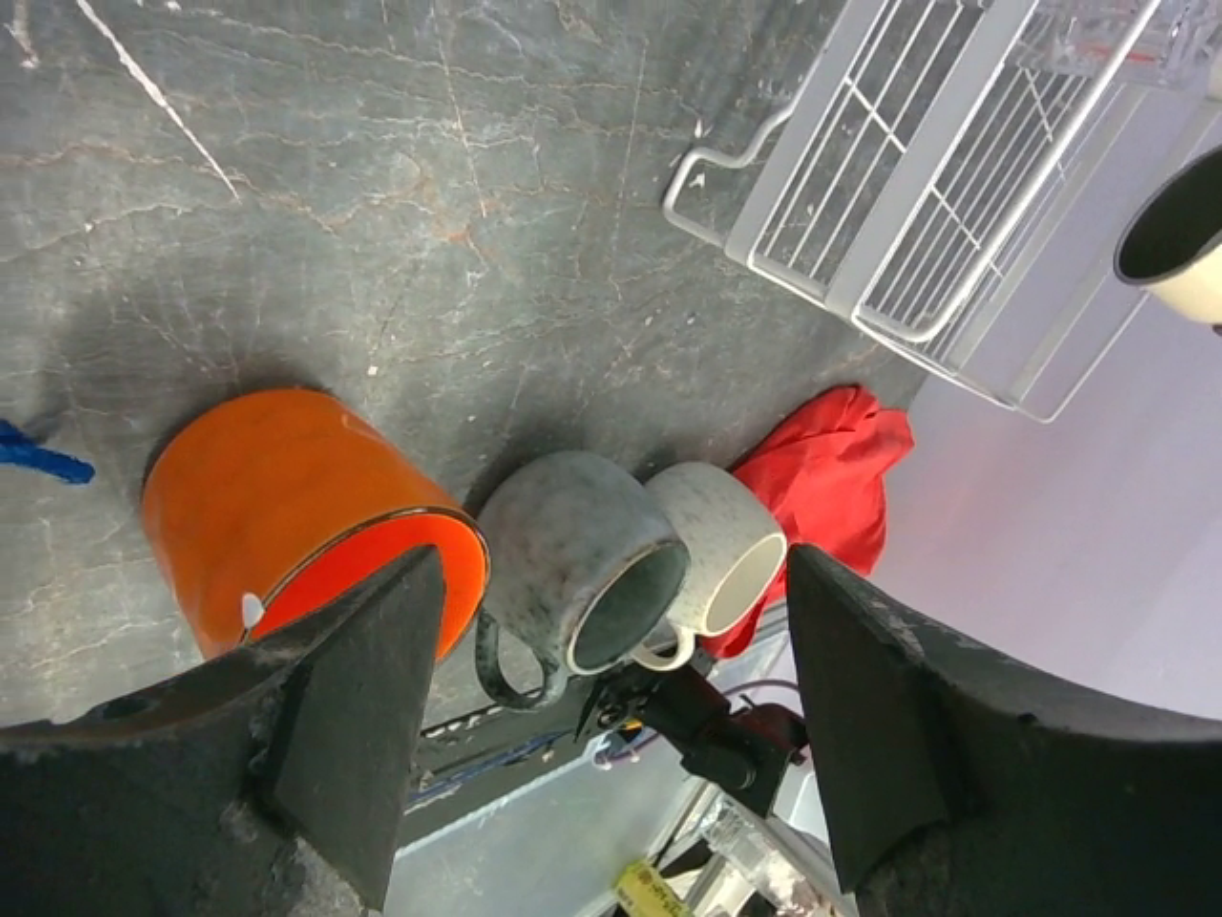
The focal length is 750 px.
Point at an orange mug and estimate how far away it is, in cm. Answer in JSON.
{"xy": [277, 501], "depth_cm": 21.0}
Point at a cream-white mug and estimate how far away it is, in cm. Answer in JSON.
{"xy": [732, 535], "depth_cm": 42.4}
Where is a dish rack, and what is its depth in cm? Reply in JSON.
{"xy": [930, 157], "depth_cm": 27.2}
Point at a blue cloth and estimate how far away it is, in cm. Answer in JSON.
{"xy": [20, 449], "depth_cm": 20.6}
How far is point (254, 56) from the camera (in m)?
0.199
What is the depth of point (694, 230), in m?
0.331
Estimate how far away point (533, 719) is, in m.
0.549
